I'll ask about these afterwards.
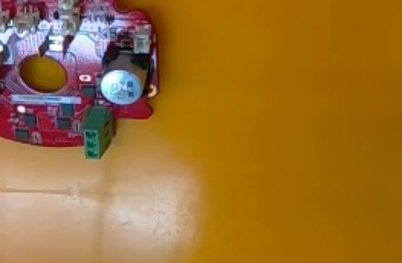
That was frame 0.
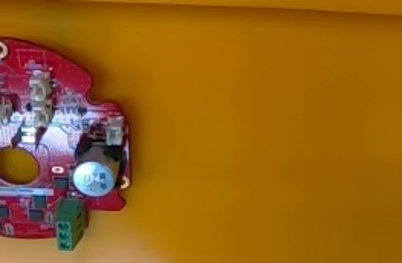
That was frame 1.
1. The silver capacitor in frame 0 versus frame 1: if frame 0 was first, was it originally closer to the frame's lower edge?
no
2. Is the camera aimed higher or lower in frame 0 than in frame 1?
lower
